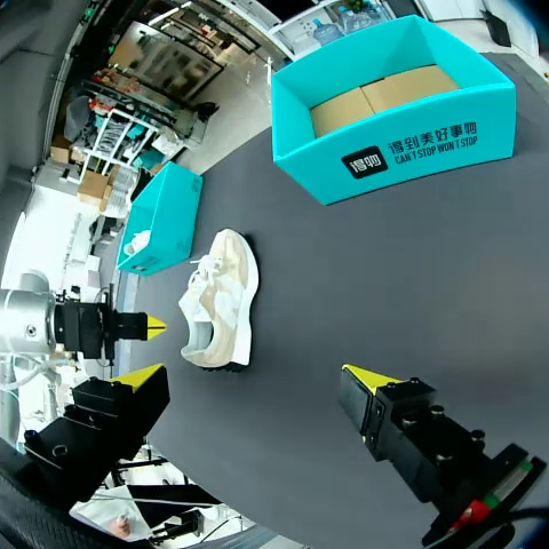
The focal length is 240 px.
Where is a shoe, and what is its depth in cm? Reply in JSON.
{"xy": [219, 300], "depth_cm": 42.1}
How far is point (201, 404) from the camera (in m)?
0.52
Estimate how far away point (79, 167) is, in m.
3.59
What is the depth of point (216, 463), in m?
0.44
